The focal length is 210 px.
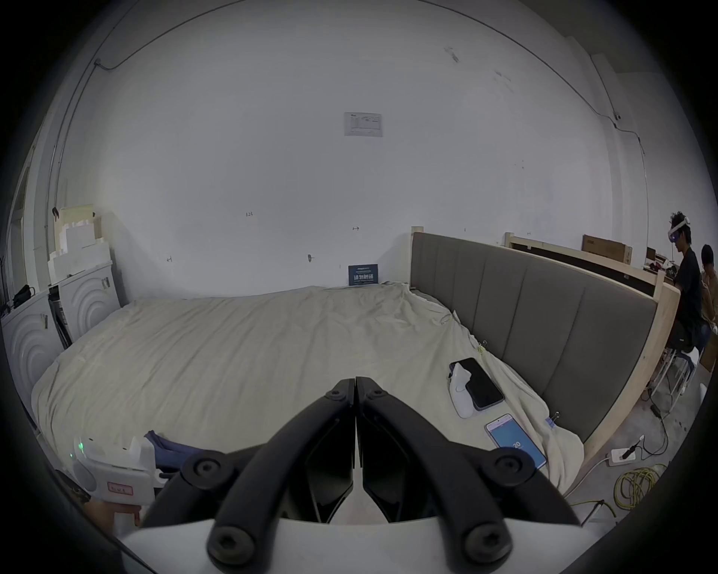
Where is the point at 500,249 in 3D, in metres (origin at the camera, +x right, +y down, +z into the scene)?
(0.382, -0.104, 0.490)

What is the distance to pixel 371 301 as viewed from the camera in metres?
0.964

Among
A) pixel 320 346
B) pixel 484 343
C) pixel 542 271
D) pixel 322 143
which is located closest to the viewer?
pixel 542 271

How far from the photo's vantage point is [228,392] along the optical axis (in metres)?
0.424

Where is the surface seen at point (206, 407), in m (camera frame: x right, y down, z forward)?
(-0.362, 0.284, 0.365)

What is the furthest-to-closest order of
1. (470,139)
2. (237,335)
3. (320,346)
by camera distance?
1. (470,139)
2. (237,335)
3. (320,346)

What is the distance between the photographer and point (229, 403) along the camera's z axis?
392 millimetres

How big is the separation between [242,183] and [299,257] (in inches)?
21.87

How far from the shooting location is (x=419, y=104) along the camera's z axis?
97.8cm

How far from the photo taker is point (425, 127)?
103.5 cm

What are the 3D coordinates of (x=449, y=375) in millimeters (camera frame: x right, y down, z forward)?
(224, 218, 470)

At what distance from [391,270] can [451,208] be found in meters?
0.563

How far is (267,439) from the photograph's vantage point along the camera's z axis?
12.70 inches

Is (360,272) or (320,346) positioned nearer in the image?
(320,346)

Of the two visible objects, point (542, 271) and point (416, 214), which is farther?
point (416, 214)

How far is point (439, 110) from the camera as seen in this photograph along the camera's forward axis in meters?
1.000

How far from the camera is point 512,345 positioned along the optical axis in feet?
1.404

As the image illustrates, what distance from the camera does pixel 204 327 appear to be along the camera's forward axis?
2.339 feet

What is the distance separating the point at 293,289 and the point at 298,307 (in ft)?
0.967

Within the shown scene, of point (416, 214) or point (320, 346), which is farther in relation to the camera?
point (416, 214)

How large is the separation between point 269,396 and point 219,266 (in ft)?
3.297

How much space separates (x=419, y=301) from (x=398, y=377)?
45.2 cm

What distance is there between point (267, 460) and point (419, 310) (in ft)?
2.681
